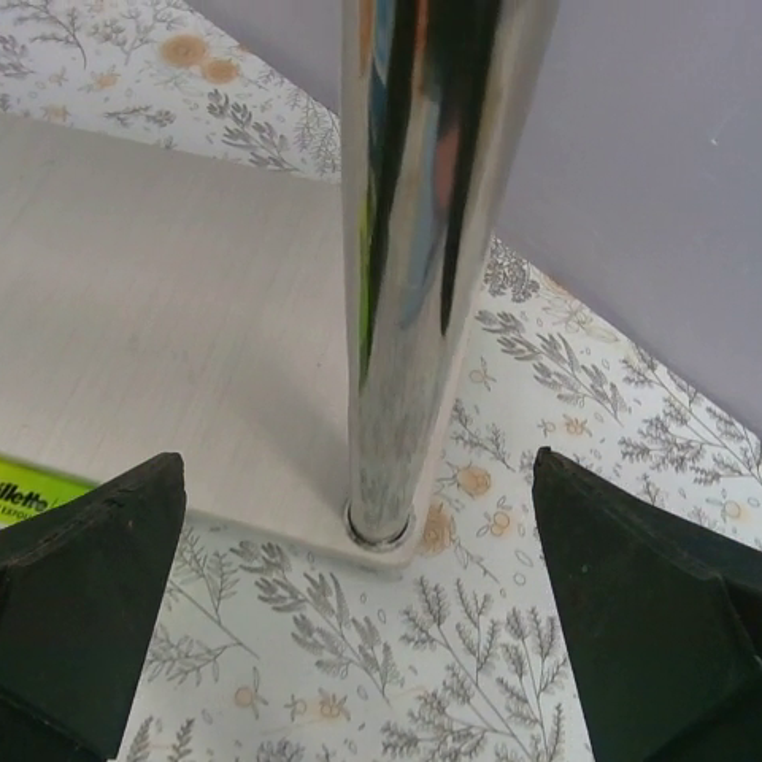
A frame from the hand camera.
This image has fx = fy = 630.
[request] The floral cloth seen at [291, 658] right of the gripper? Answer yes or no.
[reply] no
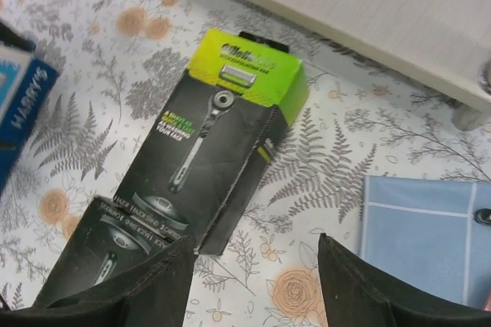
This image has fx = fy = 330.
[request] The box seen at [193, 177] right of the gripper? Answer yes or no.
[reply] no
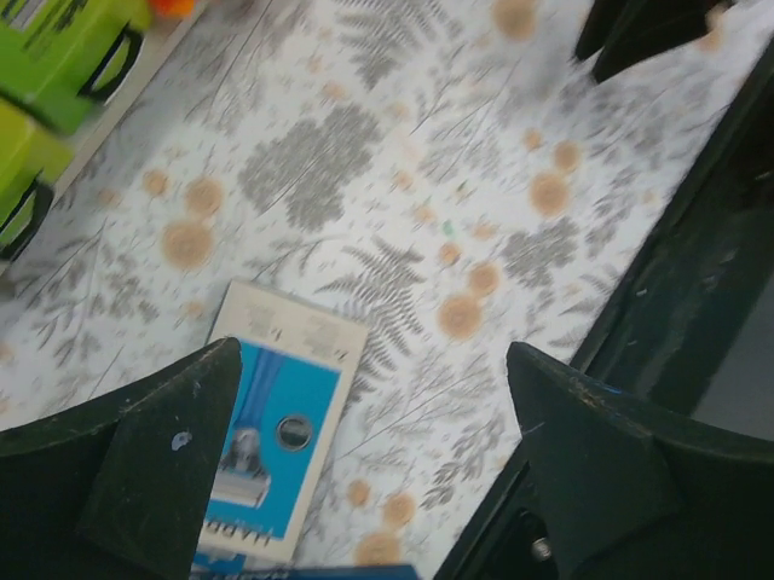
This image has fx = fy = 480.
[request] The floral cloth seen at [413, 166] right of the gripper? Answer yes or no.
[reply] yes
